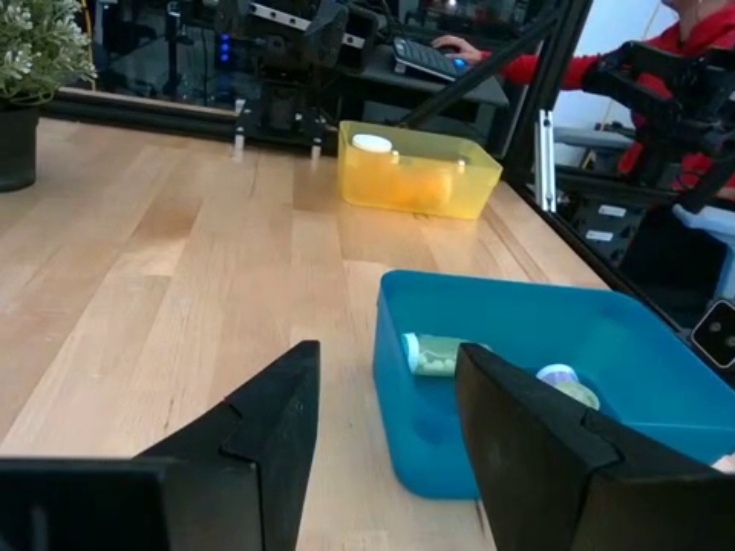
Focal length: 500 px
1. Along the viewing direction, how far away is the blue bin at 567,329? Reply in plain English.
The distance between the lens and the blue bin at 567,329 is 36 cm.
2. Find the depth of the yellow bin at 417,169. Reply in plain English.
The range from the camera to the yellow bin at 417,169 is 56 cm.
3. How far is the point at 297,256 from me, looking through this camera? Reply in plain English.
The point at 297,256 sits 45 cm from the camera.
4. The point at 535,32 vs the point at 597,253: is the first one nearer the camera?
no
5. distance camera the point at 66,264
Reply in plain English.
The distance from the camera to the point at 66,264 is 37 cm.
6. What's the additional depth of the point at 334,221 compared with the point at 94,342? Reply in plain English.
Along the optical axis, the point at 334,221 is offset behind the point at 94,342 by 23 cm.
